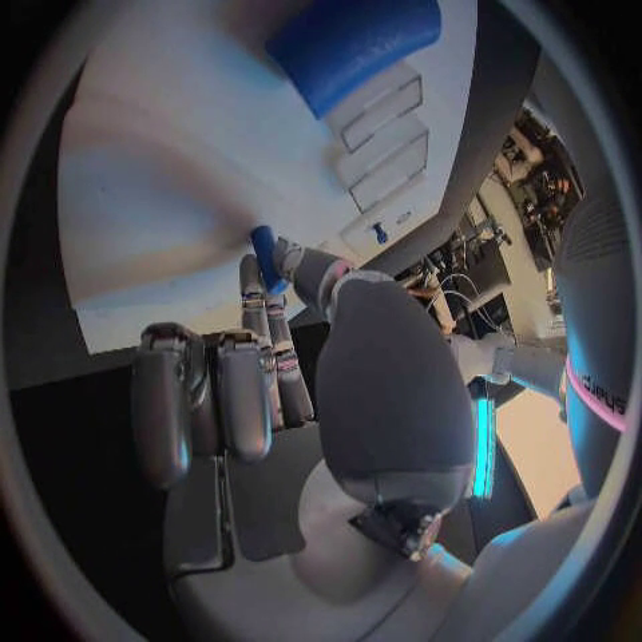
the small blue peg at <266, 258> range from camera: 11.7 cm
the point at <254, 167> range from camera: 8.5 cm
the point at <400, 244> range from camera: 34.1 cm
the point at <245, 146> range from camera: 7.1 cm
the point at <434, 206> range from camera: 24.3 cm
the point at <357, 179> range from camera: 11.2 cm
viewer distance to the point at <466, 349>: 33.6 cm
